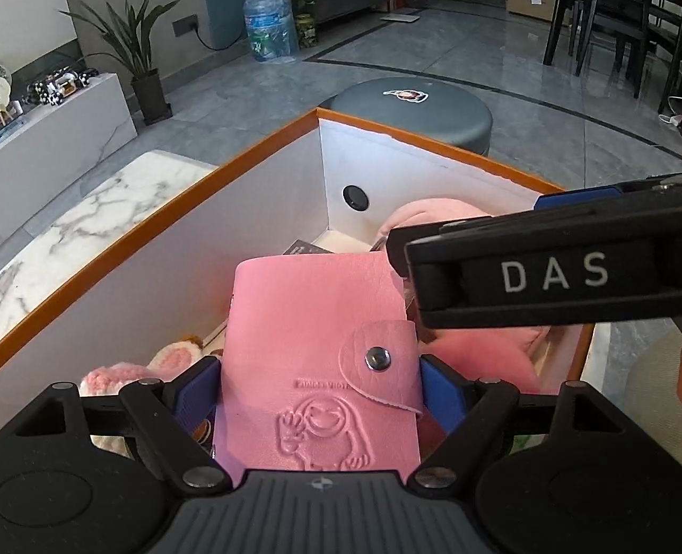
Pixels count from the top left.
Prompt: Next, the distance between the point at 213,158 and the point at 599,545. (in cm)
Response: Approx. 135.0 cm.

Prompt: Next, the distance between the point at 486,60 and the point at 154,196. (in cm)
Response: Approx. 207.7 cm.

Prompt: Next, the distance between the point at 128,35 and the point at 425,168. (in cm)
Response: Approx. 160.4 cm.

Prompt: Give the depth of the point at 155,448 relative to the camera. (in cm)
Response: Approx. 6.7 cm.

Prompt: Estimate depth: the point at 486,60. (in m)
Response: Approx. 1.841 m.

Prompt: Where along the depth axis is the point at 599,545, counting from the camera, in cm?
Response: Approx. 3.8 cm.

